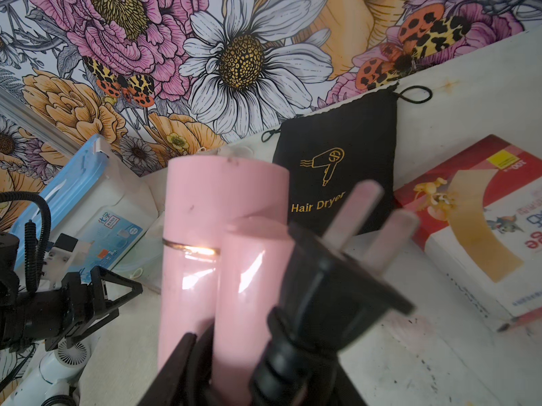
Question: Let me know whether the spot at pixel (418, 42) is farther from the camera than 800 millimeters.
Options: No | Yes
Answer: No

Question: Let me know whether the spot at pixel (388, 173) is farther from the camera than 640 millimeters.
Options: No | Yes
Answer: No

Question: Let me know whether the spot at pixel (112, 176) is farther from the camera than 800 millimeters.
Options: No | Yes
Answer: No

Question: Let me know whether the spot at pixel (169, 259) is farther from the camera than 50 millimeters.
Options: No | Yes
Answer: Yes

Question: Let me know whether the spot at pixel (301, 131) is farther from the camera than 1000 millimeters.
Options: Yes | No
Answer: No

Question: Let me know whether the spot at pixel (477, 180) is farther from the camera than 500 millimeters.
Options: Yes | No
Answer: No

